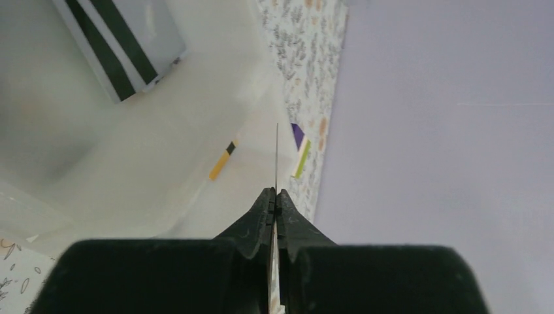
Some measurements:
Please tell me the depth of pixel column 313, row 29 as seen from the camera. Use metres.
Maybe 0.438m.

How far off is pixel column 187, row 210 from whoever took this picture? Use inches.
Close to 11.0in.

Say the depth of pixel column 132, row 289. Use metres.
Close to 0.031m.

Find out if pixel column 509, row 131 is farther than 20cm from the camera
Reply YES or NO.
YES.

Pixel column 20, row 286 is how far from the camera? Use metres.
It's roughly 0.168m from the lens.

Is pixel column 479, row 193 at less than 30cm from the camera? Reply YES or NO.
NO.

